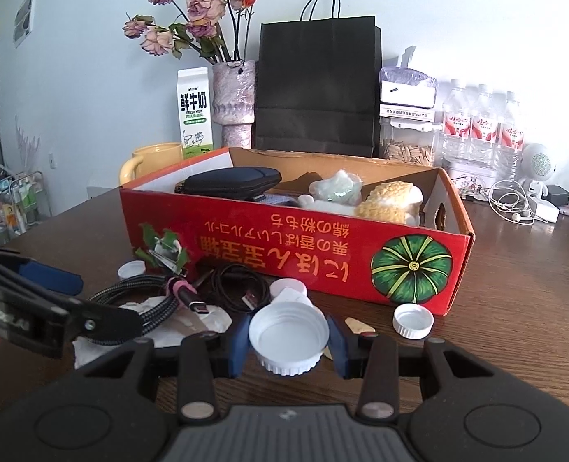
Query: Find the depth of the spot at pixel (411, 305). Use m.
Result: Looks like 0.21 meters.
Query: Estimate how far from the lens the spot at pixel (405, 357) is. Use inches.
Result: Maybe 3 inches.
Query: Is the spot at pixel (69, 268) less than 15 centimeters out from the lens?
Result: no
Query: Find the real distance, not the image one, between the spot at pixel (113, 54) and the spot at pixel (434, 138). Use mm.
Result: That's roughly 1095 millimeters.
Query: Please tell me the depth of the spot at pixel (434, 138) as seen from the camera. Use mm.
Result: Maybe 501 millimeters.
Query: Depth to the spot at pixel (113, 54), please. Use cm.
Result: The camera is 87 centimeters from the spot at pixel (113, 54).
